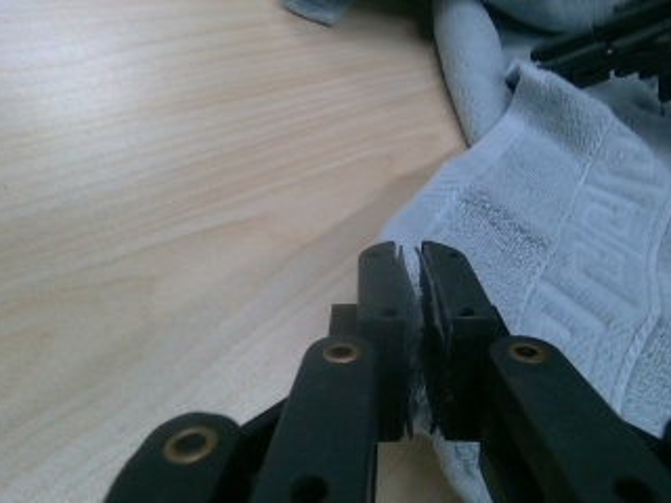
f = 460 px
distance camera the surface at (74, 219)
Answer: 15.4 cm
The surface at (439, 344) or the surface at (63, 478): which one is farther away from the camera?
Answer: the surface at (63, 478)
What is the depth value of the surface at (349, 116)?
Answer: 23.1 cm
